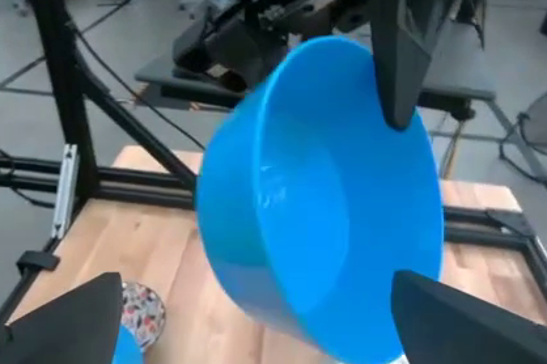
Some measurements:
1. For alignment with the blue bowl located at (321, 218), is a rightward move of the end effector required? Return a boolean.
true
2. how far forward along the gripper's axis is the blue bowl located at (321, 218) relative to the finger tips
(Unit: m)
0.089 meters
